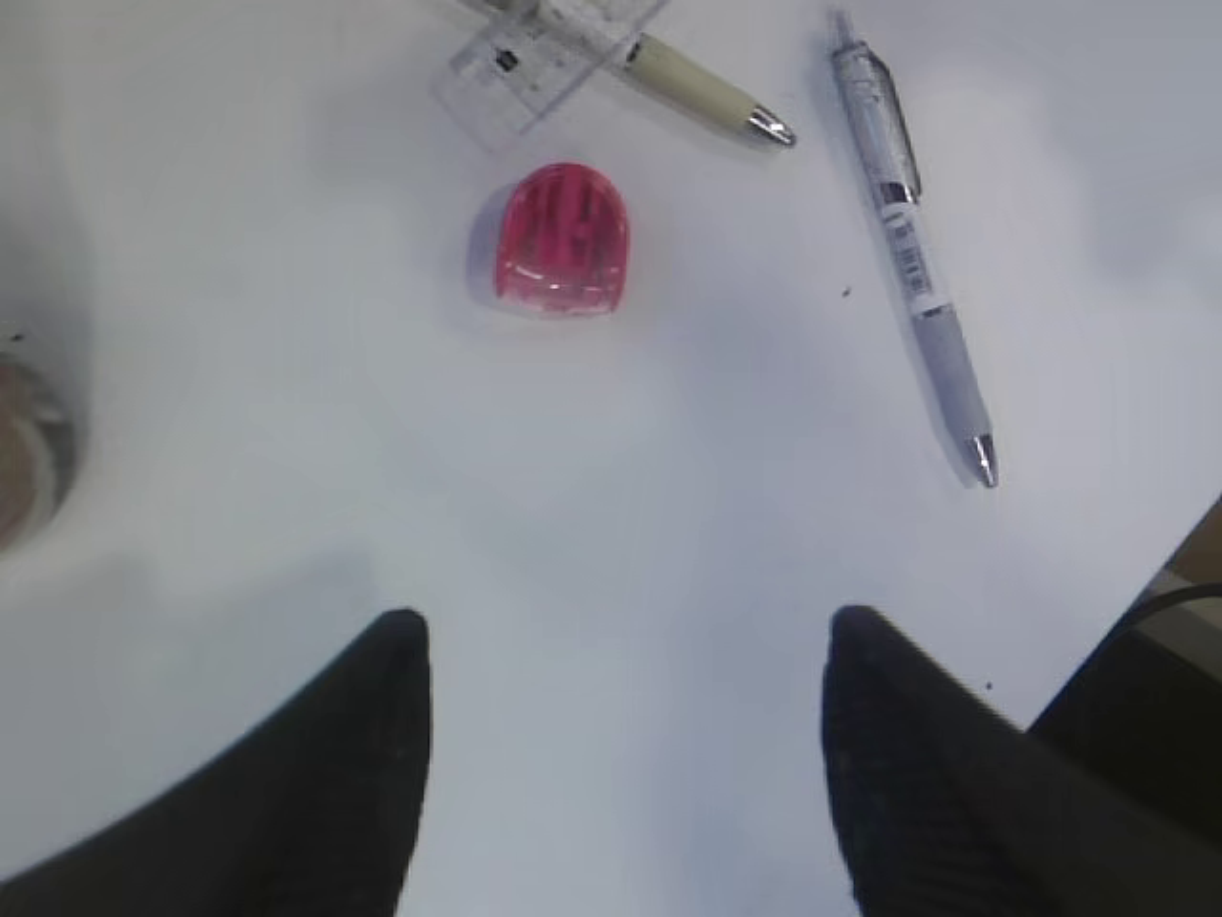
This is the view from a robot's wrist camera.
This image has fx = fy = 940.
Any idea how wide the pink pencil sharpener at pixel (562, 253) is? about 0.035 m
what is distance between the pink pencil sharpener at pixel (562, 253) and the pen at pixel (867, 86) about 0.105 m
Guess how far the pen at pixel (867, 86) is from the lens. about 0.279 m
